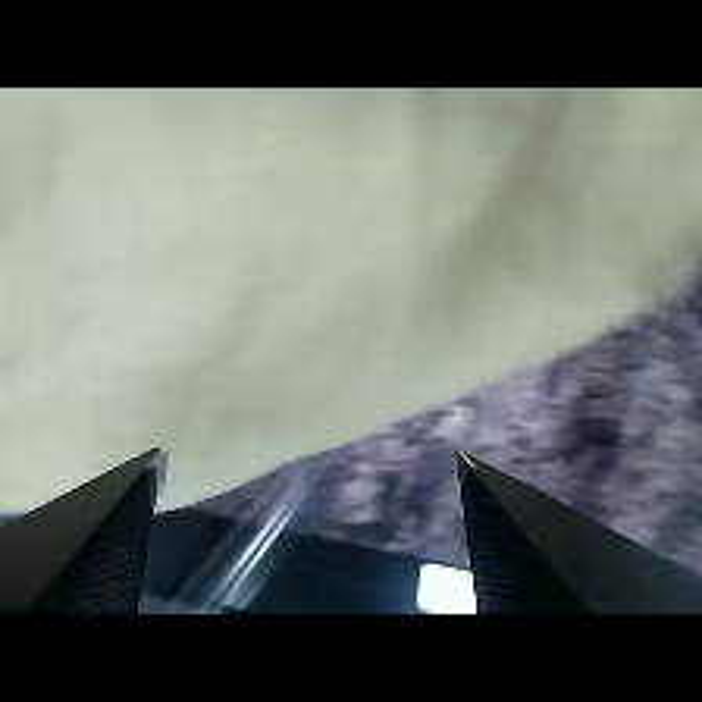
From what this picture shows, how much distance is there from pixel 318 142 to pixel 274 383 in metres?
0.09

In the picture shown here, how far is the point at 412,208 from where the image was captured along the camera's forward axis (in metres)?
0.24

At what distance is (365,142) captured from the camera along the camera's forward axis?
9.60 inches

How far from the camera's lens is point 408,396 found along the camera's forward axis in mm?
258

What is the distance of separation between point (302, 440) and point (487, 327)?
81 mm

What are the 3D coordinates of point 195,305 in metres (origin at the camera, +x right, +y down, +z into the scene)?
(-0.042, -0.032, 0.276)

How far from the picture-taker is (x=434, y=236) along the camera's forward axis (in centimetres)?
24.3

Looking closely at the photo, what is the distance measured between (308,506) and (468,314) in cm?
9.6

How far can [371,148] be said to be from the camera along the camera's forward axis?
24.4cm

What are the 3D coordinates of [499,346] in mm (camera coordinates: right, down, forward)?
(66, -14, 245)

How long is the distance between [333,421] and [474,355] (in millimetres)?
58

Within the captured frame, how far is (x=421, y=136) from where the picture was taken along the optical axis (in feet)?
0.78

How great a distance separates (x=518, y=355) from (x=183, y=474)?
0.14 m

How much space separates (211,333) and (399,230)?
0.08 m

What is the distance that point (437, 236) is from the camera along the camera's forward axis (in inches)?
9.57

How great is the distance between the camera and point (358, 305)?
25.7 centimetres

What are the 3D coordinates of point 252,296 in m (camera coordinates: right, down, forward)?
(-0.020, -0.035, 0.268)

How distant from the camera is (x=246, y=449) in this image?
0.28 metres
